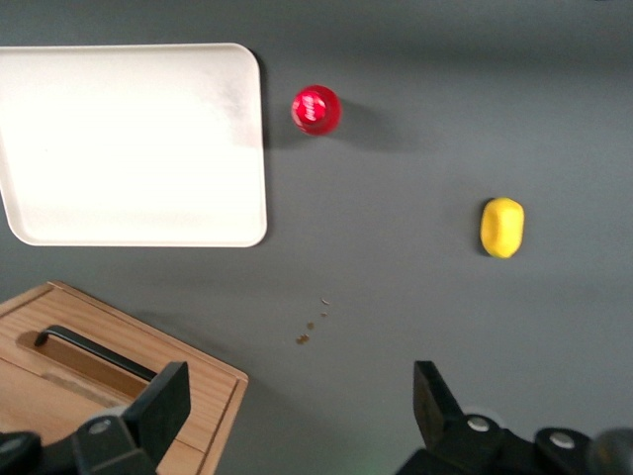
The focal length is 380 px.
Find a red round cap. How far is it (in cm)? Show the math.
Location: (315, 110)
Opposite edges: (298, 92), (334, 128)
Apparent size = √((334 − 298)² + (128 − 92)²) = 51 px
Real size ≈ 5.3 cm
Depth = focal length × real size / apparent size = 380 × 5.3 / 51 = 39.5 cm
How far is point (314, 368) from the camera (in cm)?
59.8
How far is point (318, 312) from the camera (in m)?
0.571
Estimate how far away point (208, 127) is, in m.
0.499
